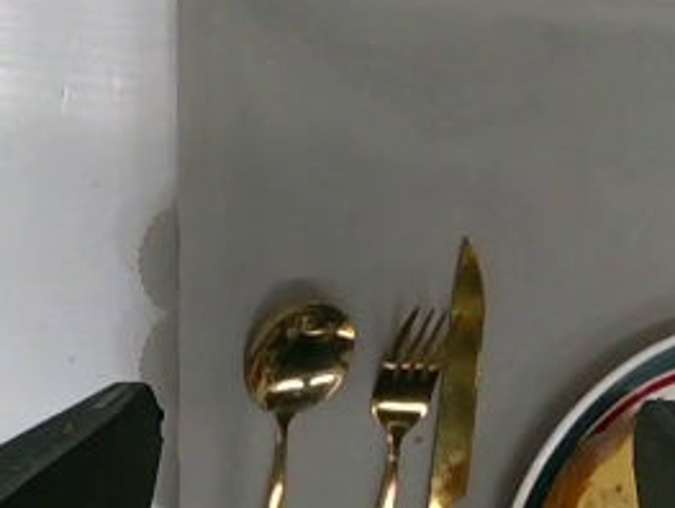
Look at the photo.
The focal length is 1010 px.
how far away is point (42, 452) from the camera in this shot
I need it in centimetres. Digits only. 11.5
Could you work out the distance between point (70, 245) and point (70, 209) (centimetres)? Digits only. 1.2
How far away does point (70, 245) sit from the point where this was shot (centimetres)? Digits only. 34.1
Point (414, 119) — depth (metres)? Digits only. 0.354
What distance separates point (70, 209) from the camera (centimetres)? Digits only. 33.9
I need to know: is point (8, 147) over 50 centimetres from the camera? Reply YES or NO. NO
